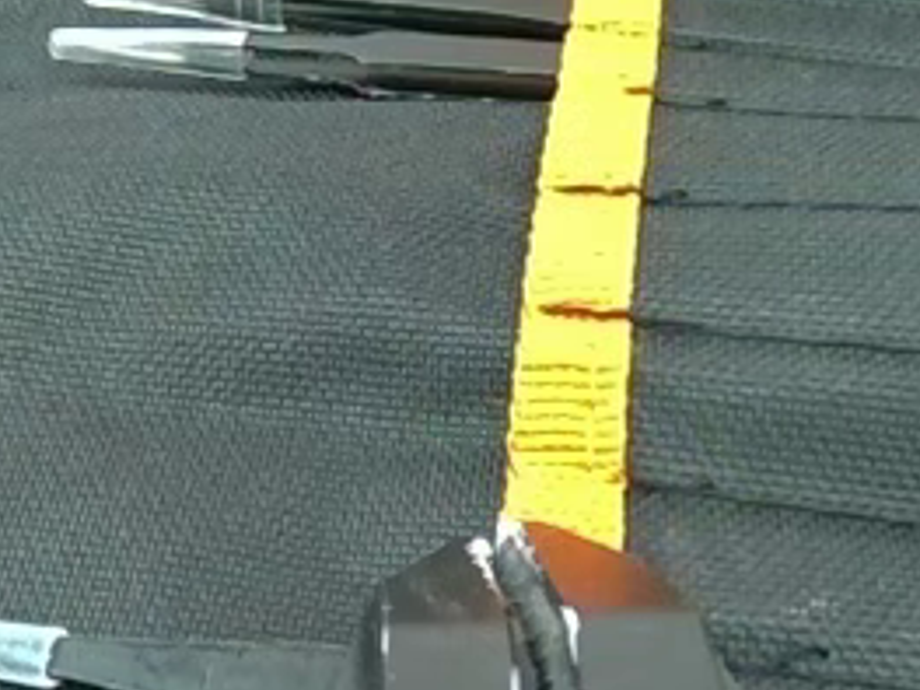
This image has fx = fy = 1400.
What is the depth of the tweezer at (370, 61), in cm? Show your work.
Actual size: about 5.8 cm
Edges: (53, 53), (557, 67)
Size in the image = sqrt((557 - 53)^2 + (67 - 53)^2) = 504 px
Distance = focal length * actual size / size in the image = 1400 * 5.8 / 504 = 16.1 cm
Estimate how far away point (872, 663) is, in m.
0.10
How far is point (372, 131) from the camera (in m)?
0.15
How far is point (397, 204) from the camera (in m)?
0.14
